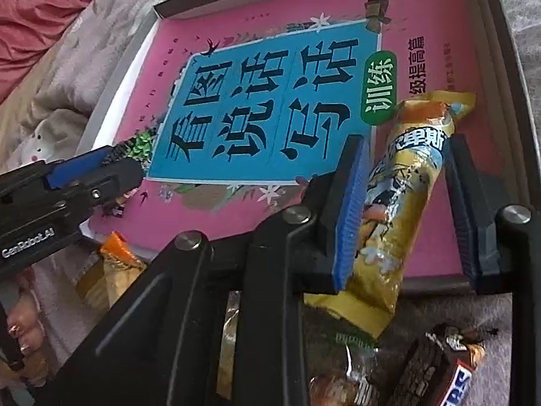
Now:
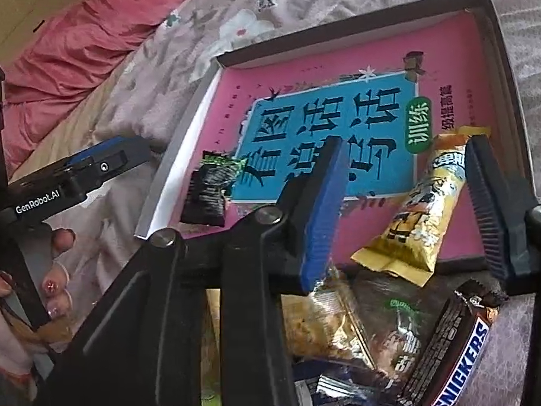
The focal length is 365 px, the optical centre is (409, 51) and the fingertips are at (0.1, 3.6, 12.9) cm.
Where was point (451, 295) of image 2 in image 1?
[421, 336]
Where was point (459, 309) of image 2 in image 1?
[432, 356]
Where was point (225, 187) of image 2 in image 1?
[149, 162]
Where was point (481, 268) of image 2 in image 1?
[459, 293]
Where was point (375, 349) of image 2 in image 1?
[316, 399]
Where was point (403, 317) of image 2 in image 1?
[355, 357]
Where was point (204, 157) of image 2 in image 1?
[132, 124]
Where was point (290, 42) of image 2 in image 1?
out of view
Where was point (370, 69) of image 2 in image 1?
[323, 17]
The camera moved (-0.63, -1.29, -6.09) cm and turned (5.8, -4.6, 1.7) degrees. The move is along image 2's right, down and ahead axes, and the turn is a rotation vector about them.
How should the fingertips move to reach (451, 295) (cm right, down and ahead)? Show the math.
Same point in image 1: (421, 336)
Lens distortion: too large to triangulate
Depth ≈ 14.5 cm
Right of the camera ≈ 2.0 cm
Down from the camera ≈ 11.7 cm
Offset = (right, down, depth) − fingertips = (2.0, 11.7, 14.5) − (0.1, 3.6, 12.9) = (1.9, 8.1, 1.6) cm
Between the fingers? no
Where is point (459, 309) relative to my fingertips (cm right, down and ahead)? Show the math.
Same point in image 1: (432, 356)
Lens distortion: too large to triangulate
Depth ≈ 13.8 cm
Right of the camera ≈ 2.3 cm
Down from the camera ≈ 12.1 cm
Offset = (right, down, depth) − fingertips = (2.3, 12.1, 13.8) − (0.1, 3.6, 12.9) = (2.2, 8.5, 0.9) cm
Between the fingers? no
